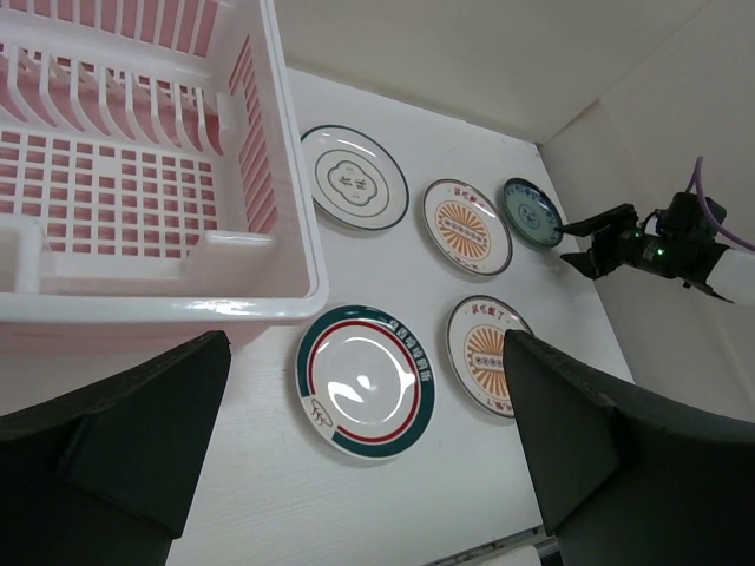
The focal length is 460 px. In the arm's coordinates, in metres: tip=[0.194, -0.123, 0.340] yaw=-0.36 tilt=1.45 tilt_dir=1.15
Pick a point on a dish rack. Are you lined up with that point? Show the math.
Dish rack: at (158, 215)
Going straight down, the gripper lands at: (191, 481)
Gap right in the image ≈ -0.086 m
Gap up in the image ≈ 0.251 m
Image right, in the arm's axes = (cos(yaw), sin(yaw)) = (cos(-0.36), sin(-0.36)) = (0.936, -0.352)
Image up, in the arm's axes = (-sin(yaw), cos(yaw)) = (0.352, 0.936)
Move = gap right × image right + gap up × image up = -0.086 × (0.936, -0.352) + 0.251 × (0.352, 0.936) = (0.008, 0.265) m
Goal = tip + move = (0.194, -0.123) + (0.008, 0.265) = (0.202, 0.142) m
Length of the move = √(0.008² + 0.265²) = 0.265 m
Lined up (within 0.02 m)? 0.265 ≥ 0.02, so no
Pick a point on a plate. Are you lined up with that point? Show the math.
Plate: at (366, 382)
Going straight down, the gripper lands at: (191, 481)
Gap right in the image ≈ 0.169 m
Gap up in the image ≈ 0.120 m
Image right, in the arm's axes = (cos(yaw), sin(yaw)) = (cos(-0.36), sin(-0.36)) = (0.936, -0.352)
Image up, in the arm's axes = (-sin(yaw), cos(yaw)) = (0.352, 0.936)
Move = gap right × image right + gap up × image up = 0.169 × (0.936, -0.352) + 0.120 × (0.352, 0.936) = (0.200, 0.053) m
Goal = tip + move = (0.194, -0.123) + (0.200, 0.053) = (0.394, -0.070) m
Length of the move = √(0.200² + 0.053²) = 0.207 m
Lined up (within 0.02 m)? 0.207 ≥ 0.02, so no
